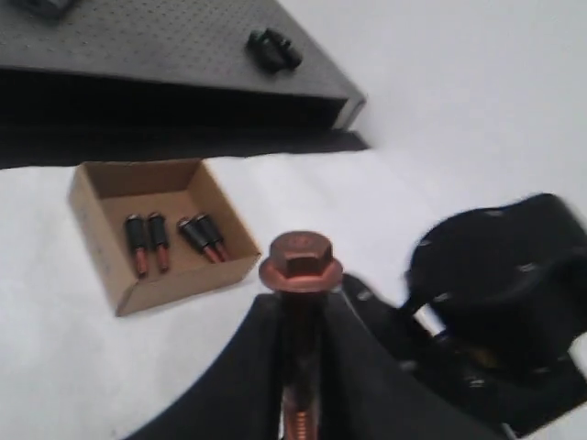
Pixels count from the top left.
1. I'm curious, is the cardboard box @ (111, 192) narrower than 8in? Return a boolean.
true
2. In the photo, is the cardboard box @ (111, 192) right or left of the copper bolt @ (300, 269)?
left
3. quick depth q: does the cardboard box @ (111, 192) need to go farther from the cam or closer to the cam to get to the copper bolt @ (300, 269)?
closer
